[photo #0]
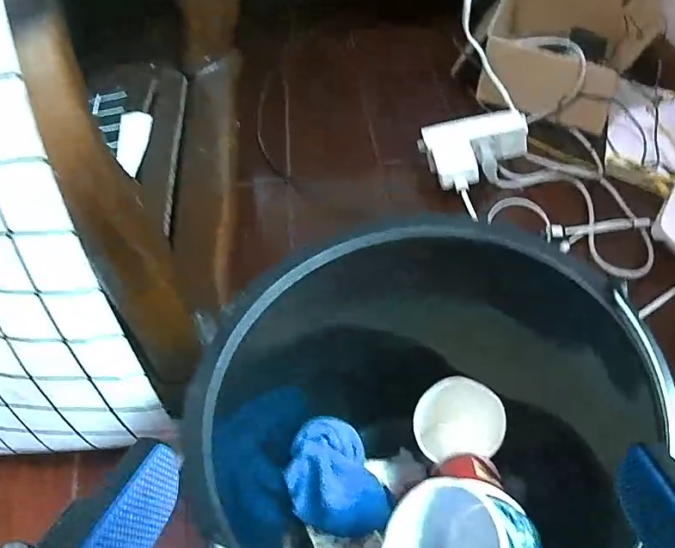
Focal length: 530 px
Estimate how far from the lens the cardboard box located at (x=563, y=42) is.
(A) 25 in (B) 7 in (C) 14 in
A

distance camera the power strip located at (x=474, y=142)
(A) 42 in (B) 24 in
B

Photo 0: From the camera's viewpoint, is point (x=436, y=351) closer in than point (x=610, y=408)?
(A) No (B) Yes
A

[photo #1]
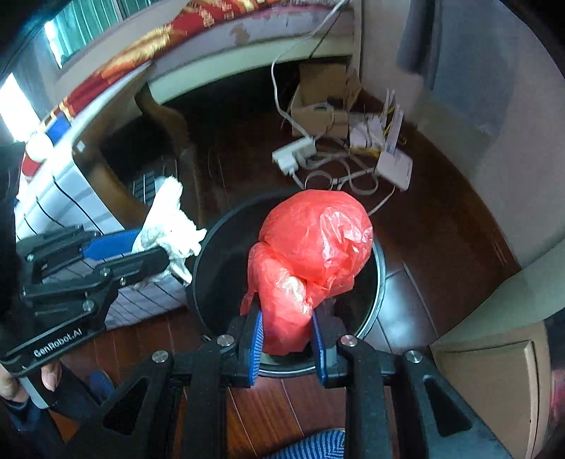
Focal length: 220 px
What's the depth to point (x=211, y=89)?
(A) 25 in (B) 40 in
A

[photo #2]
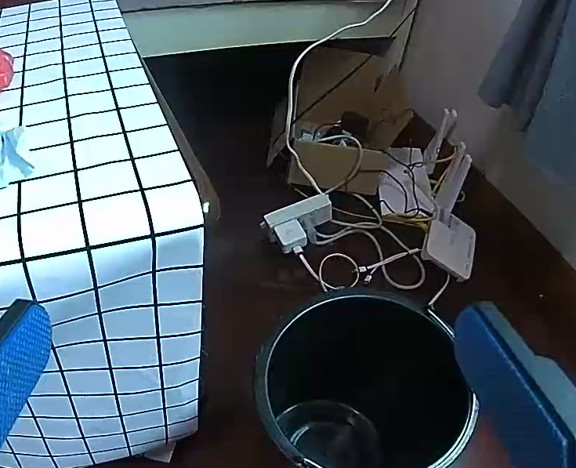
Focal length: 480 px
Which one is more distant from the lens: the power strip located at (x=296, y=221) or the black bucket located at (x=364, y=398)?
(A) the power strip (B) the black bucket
A

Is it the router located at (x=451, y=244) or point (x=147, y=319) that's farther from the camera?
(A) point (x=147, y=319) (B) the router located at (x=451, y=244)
B

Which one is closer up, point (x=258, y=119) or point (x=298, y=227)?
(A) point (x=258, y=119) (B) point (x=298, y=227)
B

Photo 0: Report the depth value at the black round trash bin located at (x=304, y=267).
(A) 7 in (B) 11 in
B

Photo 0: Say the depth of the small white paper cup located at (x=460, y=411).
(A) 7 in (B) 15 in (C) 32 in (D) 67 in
B

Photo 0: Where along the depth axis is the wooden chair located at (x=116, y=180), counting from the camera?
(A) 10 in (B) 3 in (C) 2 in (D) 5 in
A

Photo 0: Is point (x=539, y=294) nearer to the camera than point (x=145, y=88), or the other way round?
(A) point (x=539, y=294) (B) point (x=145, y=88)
A

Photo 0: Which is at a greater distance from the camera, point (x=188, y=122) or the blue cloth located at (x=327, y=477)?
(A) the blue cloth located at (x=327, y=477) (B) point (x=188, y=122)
B

